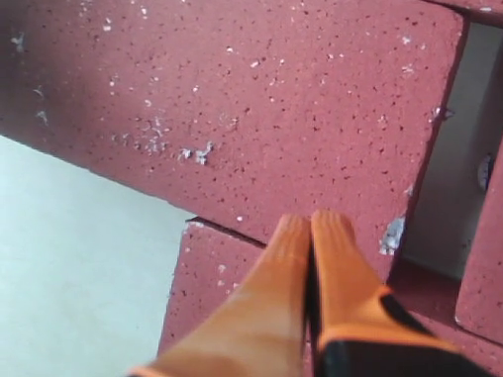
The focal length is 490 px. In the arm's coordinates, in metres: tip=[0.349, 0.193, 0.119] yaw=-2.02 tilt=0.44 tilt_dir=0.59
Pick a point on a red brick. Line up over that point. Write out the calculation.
Red brick: at (313, 80)
Spot straight below the gripper: (390, 171)
Error right in the image: about -0.035 m
Error up in the image: about 0.035 m
Image right, in the arm's axes = (cos(yaw), sin(yaw)) = (cos(-2.02), sin(-2.02)) = (-0.434, -0.901)
Image up, in the arm's axes = (-sin(yaw), cos(yaw)) = (0.901, -0.434)
Move = error right * image right + error up * image up = -0.035 * (-0.434, -0.901) + 0.035 * (0.901, -0.434) = (0.047, 0.016) m
Goal = tip + move = (0.349, 0.193) + (0.047, 0.016) = (0.396, 0.209) m
Distance to move = sqrt(0.047^2 + 0.016^2) = 0.050 m
Lined up to begin with (within 0.02 m)? 0.050 >= 0.02, so no
